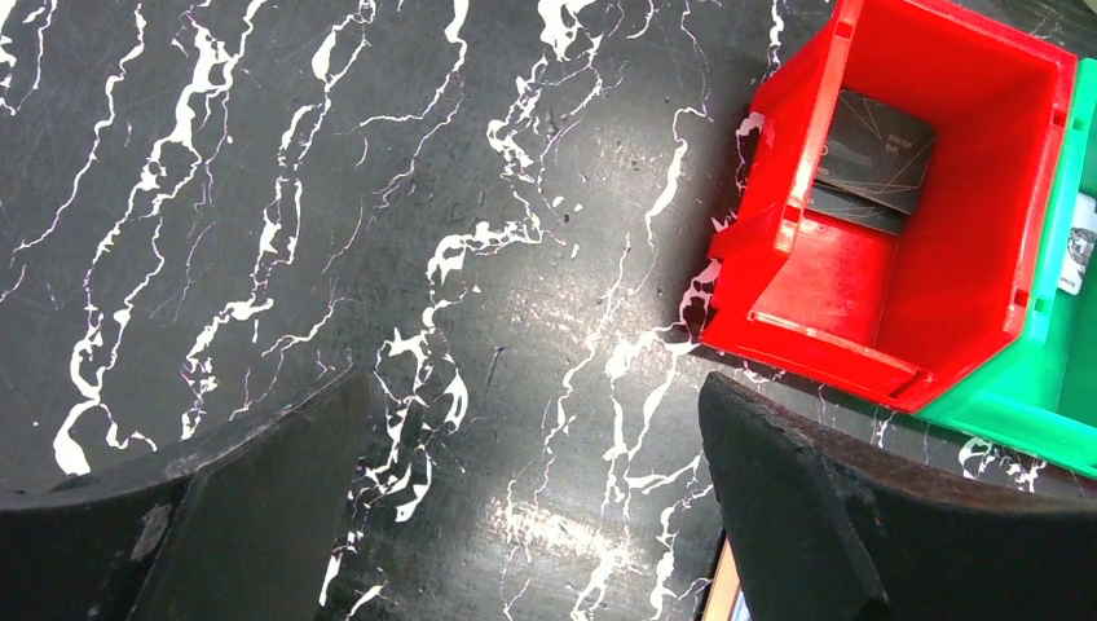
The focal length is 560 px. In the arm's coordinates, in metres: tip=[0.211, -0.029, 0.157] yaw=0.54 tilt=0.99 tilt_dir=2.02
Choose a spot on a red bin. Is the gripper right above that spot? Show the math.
Red bin: pixel (877, 311)
Where the gripper would land: (498, 380)
Offset right in the picture ≈ 0.216 m
Offset up in the picture ≈ 0.039 m
Picture right, in the arm's axes = (cos(yaw), sin(yaw)) = (cos(0.54), sin(0.54)) = (0.858, 0.514)
Picture up, in the arm's axes = (-sin(yaw), cos(yaw)) = (-0.514, 0.858)
Move = offset right × picture right + offset up × picture up = 0.216 × (0.858, 0.514) + 0.039 × (-0.514, 0.858) = (0.165, 0.144) m
Goal = tip + move = (0.211, -0.029) + (0.165, 0.144) = (0.376, 0.115) m
Length of the move = √(0.165² + 0.144²) = 0.219 m
Lined up (within 0.02 m)? 0.219 ≥ 0.02, so no
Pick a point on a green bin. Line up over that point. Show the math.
Green bin: pixel (1038, 374)
Where the gripper would land: (498, 380)
Offset right in the picture ≈ 0.318 m
Offset up in the picture ≈ 0.003 m
Picture right, in the arm's axes = (cos(yaw), sin(yaw)) = (cos(0.54), sin(0.54)) = (0.858, 0.514)
Picture up, in the arm's axes = (-sin(yaw), cos(yaw)) = (-0.514, 0.858)
Move = offset right × picture right + offset up × picture up = 0.318 × (0.858, 0.514) + 0.003 × (-0.514, 0.858) = (0.271, 0.166) m
Goal = tip + move = (0.211, -0.029) + (0.271, 0.166) = (0.482, 0.137) m
Length of the move = √(0.271² + 0.166²) = 0.318 m
Lined up already (within 0.02 m)? 0.318 ≥ 0.02, so no
